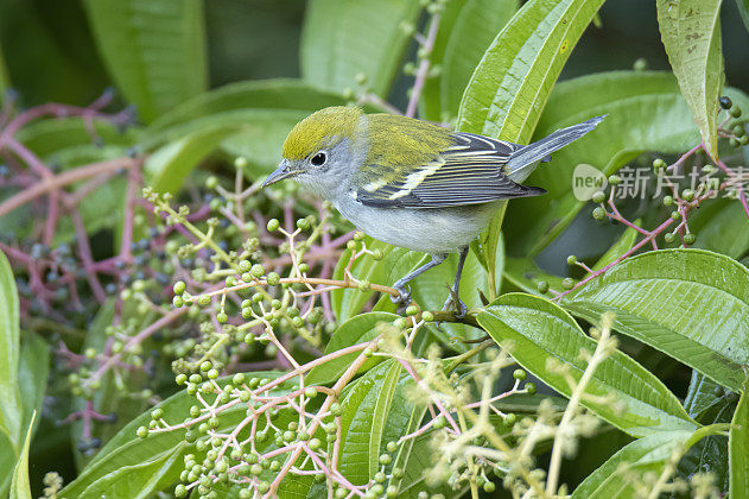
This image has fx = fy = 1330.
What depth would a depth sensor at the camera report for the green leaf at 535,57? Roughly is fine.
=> about 39 cm
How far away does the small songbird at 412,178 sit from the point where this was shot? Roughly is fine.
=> about 43 cm
